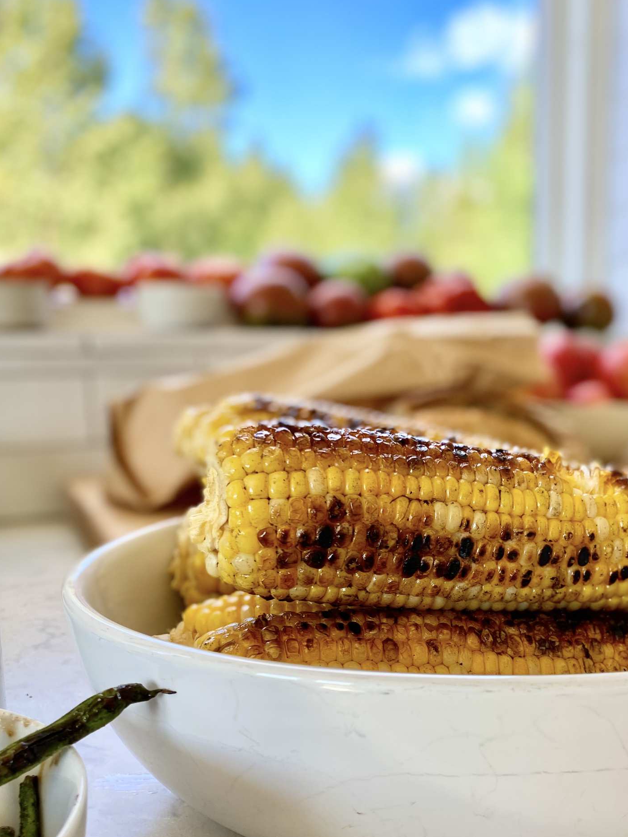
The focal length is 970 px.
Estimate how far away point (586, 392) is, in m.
1.237
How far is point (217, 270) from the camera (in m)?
1.416
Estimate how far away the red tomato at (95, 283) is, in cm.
137.7
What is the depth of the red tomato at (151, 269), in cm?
140.6
